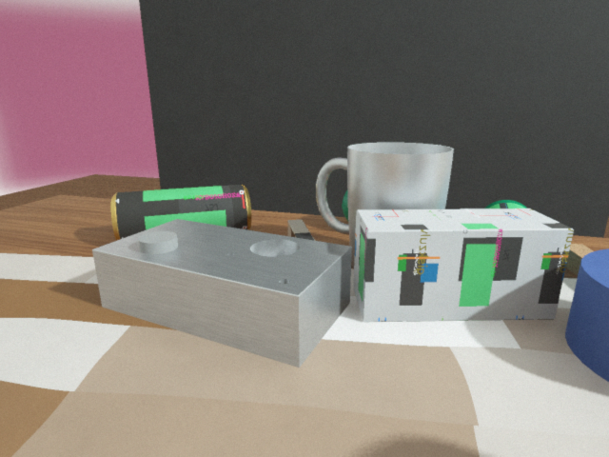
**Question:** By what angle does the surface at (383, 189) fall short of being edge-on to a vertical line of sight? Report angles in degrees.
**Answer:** Approximately 2°.

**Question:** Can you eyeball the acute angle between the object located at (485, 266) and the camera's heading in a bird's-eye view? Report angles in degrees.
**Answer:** Approximately 89°.

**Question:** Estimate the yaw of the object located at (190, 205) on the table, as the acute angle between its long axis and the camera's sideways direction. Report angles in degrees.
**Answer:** Approximately 18°.

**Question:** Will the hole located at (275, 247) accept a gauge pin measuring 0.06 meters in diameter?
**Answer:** No.

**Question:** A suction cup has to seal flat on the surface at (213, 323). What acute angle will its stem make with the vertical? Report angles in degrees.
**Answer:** Approximately 90°.

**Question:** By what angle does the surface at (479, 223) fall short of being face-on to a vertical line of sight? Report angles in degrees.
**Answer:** Approximately 0°.

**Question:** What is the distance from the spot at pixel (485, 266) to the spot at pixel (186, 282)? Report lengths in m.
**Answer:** Approximately 0.19 meters.

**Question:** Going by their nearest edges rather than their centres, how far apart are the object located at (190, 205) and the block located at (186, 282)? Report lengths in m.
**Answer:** Approximately 0.06 meters.

